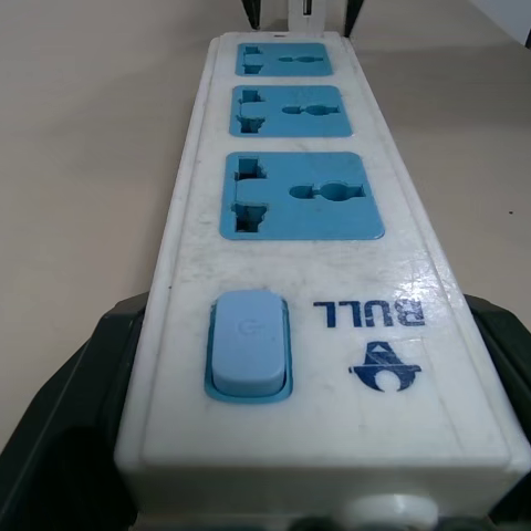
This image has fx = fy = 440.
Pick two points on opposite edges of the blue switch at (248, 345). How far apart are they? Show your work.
Real span ≈ 1.8 cm
Opposite edges: (248, 290), (248, 402)
Span in pixels = 402 − 290 = 112 px
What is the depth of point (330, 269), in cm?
7.8
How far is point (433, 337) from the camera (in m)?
0.067
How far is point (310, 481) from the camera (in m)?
0.057
